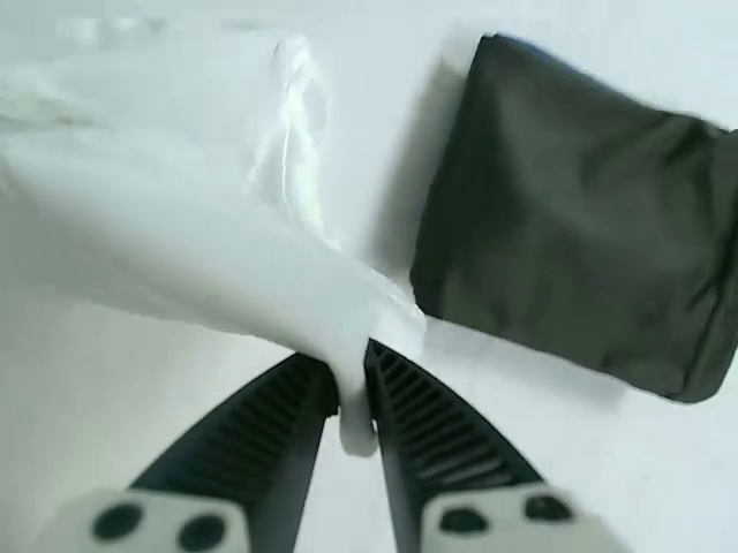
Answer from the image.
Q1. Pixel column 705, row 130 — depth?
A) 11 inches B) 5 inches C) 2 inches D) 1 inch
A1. A

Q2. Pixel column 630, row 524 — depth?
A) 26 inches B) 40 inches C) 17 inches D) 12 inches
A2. D

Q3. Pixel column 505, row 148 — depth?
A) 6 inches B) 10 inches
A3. B

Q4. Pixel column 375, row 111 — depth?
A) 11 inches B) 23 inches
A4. A

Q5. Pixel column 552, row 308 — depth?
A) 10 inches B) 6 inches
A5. A

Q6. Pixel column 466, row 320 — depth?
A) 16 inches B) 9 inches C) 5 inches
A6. B

